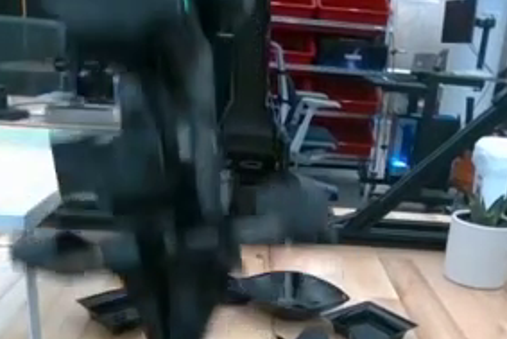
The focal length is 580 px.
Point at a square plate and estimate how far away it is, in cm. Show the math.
Pixel: (366, 312)
Edge pixels: (325, 315), (415, 325)
Size in the image = √((415 - 325)² + (325 - 315)²) = 91 px
Real size ≈ 8.6 cm
Depth = focal length · real size / size in the image = 580 · 8.6 / 91 = 54.8 cm
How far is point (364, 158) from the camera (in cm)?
345.1
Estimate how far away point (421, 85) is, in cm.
323.1
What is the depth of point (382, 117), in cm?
334.3
